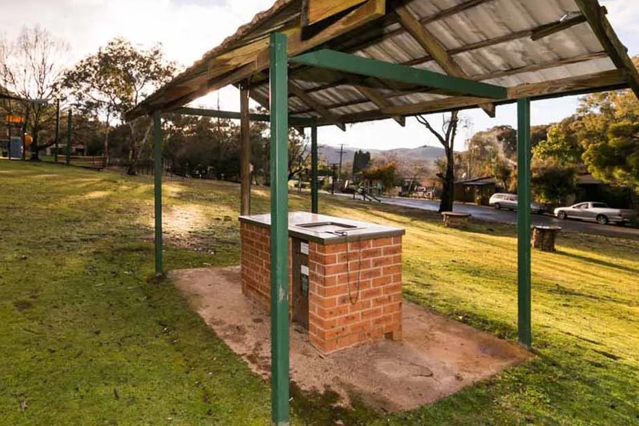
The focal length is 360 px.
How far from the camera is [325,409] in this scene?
2823 mm

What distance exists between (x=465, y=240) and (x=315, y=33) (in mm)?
11403

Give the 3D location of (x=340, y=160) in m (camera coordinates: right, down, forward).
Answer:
(2.03, -6.23, 42.11)

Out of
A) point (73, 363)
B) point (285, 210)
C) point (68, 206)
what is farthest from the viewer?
point (68, 206)

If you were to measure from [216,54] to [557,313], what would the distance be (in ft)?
17.9

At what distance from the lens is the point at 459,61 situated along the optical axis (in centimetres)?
393

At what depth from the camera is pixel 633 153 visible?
19404 mm

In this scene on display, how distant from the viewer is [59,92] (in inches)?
770

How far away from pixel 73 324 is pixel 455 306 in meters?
4.65

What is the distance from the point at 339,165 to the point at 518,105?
35.6 meters

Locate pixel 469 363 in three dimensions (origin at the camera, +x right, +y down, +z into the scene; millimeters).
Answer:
(1291, 1315, 3682)

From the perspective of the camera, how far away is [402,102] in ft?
17.0

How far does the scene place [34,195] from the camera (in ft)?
32.3

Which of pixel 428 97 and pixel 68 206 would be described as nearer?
pixel 428 97

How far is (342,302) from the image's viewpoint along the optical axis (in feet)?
11.8

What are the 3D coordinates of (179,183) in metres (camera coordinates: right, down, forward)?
(-7.91, -1.70, 19.27)

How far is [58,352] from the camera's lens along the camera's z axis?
9.96 ft

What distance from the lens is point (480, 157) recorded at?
60.9 meters

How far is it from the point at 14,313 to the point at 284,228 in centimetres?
338

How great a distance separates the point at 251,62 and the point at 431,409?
294cm

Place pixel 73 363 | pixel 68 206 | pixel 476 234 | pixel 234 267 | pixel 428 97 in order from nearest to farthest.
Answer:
pixel 73 363, pixel 428 97, pixel 234 267, pixel 68 206, pixel 476 234

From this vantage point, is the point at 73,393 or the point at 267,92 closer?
the point at 73,393

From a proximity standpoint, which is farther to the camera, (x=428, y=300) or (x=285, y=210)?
(x=428, y=300)
